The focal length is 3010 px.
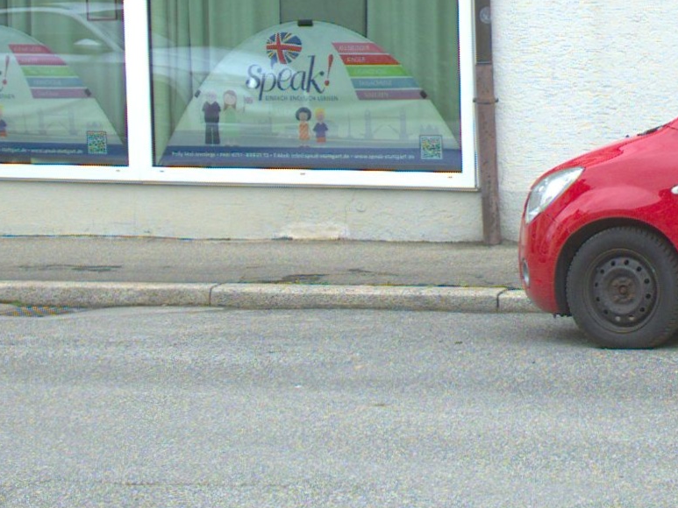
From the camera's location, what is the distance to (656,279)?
14.0 metres

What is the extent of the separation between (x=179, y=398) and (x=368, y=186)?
18.9 feet

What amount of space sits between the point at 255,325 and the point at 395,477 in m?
5.33

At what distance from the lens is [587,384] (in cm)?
1308

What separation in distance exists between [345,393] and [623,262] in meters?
1.75

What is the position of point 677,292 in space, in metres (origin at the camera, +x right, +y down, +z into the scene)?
(1.56, 0.17, 13.87)

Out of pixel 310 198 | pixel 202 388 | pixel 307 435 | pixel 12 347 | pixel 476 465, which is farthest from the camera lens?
pixel 310 198

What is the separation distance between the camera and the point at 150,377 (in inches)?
551

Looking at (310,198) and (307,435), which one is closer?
(307,435)

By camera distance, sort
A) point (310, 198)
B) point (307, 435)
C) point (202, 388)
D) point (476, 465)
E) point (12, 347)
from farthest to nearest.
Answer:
1. point (310, 198)
2. point (12, 347)
3. point (202, 388)
4. point (307, 435)
5. point (476, 465)

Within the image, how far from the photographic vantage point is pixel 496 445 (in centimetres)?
1141

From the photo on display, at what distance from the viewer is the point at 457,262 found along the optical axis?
17.9 metres

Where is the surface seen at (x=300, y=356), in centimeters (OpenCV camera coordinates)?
(-19, 49, 1457)

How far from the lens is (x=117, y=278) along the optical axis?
58.7 ft

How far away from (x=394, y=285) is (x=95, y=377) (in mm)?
3392

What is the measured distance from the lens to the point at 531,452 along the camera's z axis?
37.2 feet

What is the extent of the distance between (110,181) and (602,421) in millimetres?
8062

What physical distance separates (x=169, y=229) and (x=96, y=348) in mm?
4267

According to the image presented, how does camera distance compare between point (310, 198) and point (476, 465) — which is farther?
point (310, 198)

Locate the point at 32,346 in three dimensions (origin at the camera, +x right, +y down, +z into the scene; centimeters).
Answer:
(-155, 47, 1529)

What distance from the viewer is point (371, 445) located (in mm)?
11533

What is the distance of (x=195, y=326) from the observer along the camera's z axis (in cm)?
1615
